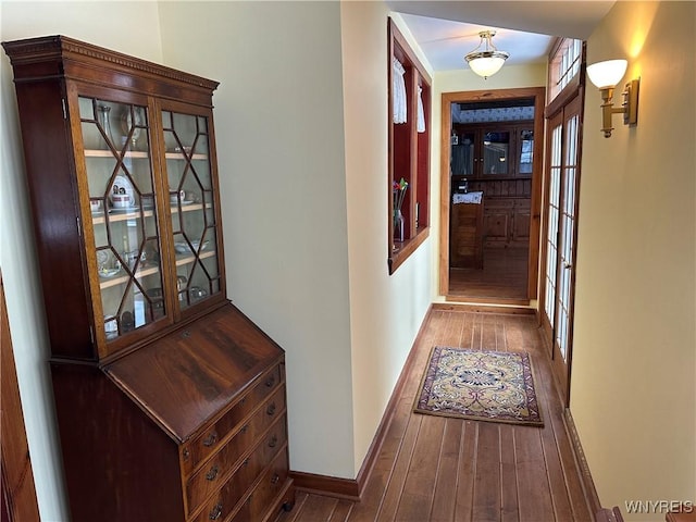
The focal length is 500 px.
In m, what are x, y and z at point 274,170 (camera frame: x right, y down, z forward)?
(-0.33, -0.41, 2.26)

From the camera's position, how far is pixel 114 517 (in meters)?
1.77

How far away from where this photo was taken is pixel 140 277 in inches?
71.3

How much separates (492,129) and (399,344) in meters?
6.67

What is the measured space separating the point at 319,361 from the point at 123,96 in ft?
4.58

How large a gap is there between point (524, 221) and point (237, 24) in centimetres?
785

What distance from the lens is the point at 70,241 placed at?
5.19 ft

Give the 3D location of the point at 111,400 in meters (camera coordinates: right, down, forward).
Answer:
(-0.79, 0.47, 1.68)

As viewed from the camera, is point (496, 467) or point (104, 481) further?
point (496, 467)

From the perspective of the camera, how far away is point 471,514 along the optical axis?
2.32 meters

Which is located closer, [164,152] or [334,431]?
[164,152]

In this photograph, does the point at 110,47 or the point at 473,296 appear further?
the point at 473,296

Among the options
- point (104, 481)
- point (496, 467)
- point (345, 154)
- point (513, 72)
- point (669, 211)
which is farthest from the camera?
point (513, 72)

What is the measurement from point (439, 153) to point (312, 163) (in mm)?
3325

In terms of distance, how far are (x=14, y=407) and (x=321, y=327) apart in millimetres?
1219

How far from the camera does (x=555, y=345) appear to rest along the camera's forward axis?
3871 mm

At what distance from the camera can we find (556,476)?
2584mm

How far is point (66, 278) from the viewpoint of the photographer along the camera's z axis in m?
1.62

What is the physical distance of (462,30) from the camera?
12.1 feet

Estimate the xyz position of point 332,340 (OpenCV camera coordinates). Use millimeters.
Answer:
(-74, 375, 2340)

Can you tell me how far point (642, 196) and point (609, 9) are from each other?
0.93 meters

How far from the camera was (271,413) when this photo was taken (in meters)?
2.23

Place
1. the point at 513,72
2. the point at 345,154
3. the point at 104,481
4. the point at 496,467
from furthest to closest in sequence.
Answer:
1. the point at 513,72
2. the point at 496,467
3. the point at 345,154
4. the point at 104,481
